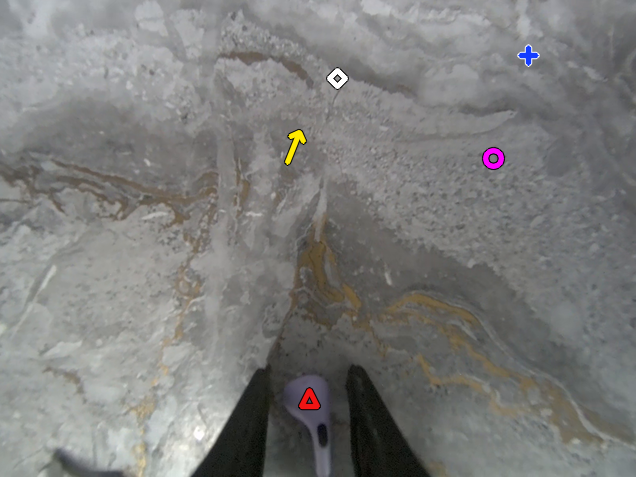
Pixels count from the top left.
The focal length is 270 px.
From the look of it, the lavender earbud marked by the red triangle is 3.8 in from the camera.
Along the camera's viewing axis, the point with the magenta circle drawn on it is 4.1 in out.
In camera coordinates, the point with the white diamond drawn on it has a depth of 4.1 in.
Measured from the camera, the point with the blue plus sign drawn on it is 4.2 in away.
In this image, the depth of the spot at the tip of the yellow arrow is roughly 4.1 in.
